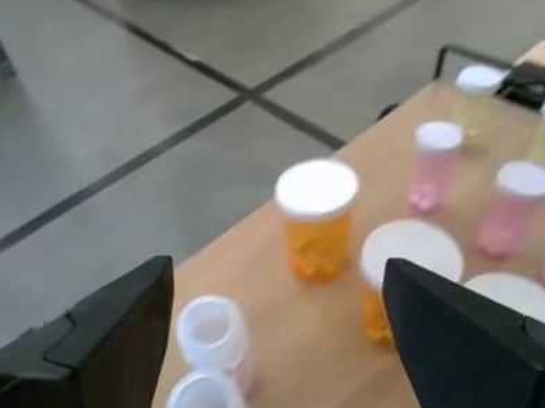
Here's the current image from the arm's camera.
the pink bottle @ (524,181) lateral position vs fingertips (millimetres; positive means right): 141
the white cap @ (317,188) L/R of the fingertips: right
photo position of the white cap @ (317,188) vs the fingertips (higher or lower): higher
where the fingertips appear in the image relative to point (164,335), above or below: above
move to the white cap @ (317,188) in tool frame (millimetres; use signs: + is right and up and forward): (28, -23, 140)
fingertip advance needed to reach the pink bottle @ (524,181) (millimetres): 137
